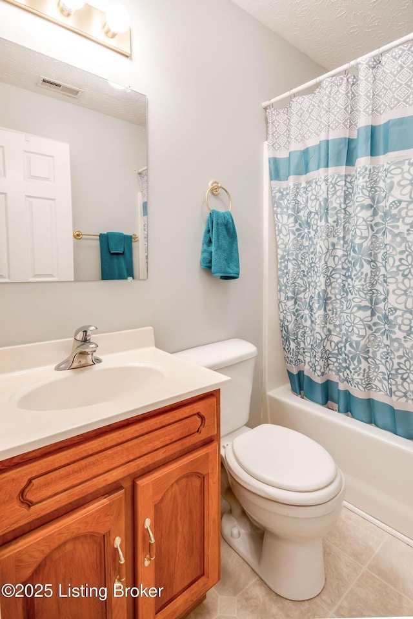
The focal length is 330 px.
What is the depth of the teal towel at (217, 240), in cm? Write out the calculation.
Opposite edges: (222, 211), (222, 279)
Actual size ~ 32.3 cm
Apparent size = 279 - 211 = 68 px
Depth = focal length * actual size / apparent size = 330 * 32.3 / 68 = 156.7 cm
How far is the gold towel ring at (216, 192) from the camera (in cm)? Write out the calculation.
Opposite edges: (210, 181), (210, 211)
Actual size ~ 14.5 cm
Apparent size = 211 - 181 = 30 px
Depth = focal length * actual size / apparent size = 330 * 14.5 / 30 = 159.5 cm
